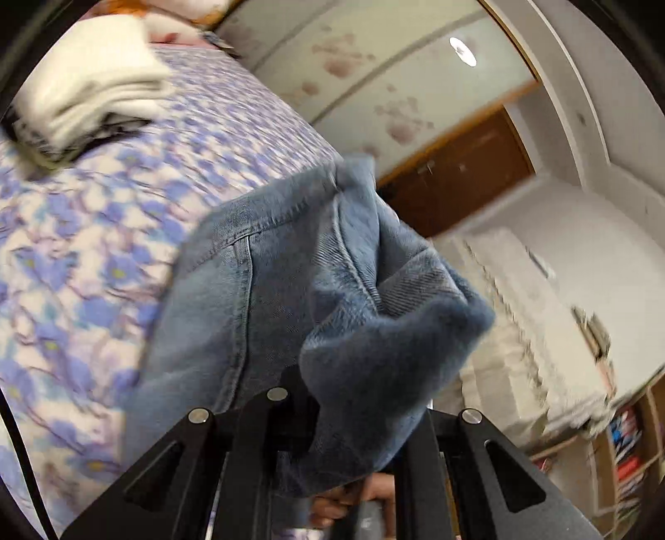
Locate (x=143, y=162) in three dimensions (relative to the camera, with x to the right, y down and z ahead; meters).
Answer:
(-0.292, -0.184, 0.287)

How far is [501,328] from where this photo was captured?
1041 mm

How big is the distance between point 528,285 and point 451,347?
1.584 meters

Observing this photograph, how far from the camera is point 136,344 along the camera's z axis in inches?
7.55

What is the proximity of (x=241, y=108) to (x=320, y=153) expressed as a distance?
17.57 inches

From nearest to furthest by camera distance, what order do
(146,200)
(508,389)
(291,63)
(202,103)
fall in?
1. (146,200)
2. (202,103)
3. (508,389)
4. (291,63)

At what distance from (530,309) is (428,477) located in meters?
1.451

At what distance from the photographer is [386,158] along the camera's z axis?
1813mm

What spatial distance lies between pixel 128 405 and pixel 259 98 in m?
1.188

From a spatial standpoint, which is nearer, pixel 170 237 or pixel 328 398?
pixel 328 398

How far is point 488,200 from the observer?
2.248 m

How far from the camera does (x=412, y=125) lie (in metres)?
1.587

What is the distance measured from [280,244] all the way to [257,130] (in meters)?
0.716

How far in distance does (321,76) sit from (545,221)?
2257 millimetres

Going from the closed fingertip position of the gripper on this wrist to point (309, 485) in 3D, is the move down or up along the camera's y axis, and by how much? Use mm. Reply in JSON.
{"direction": "down", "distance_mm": 37}

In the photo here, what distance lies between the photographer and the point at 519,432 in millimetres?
687

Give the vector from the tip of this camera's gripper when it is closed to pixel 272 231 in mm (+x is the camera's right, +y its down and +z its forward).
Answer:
(-38, -66, 31)

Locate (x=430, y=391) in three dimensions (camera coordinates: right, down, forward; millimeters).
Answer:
(24, 27, 55)

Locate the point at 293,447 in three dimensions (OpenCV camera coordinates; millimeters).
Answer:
(-12, 51, 66)

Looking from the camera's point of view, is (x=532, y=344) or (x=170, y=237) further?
(x=532, y=344)

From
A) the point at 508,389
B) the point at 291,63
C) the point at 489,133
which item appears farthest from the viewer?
the point at 489,133

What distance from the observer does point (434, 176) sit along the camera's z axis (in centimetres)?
226.2

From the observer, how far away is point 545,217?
170.9cm

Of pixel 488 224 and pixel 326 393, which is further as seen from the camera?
pixel 488 224

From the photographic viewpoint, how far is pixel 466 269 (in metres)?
1.423

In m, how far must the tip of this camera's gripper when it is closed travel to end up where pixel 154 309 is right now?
0.211

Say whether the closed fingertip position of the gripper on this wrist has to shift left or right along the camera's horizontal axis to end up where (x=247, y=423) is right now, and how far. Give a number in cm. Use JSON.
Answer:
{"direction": "left", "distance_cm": 2.3}
